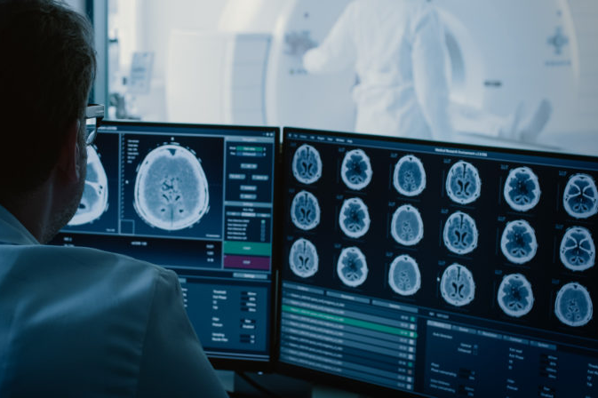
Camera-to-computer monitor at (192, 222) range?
about 1.41 meters
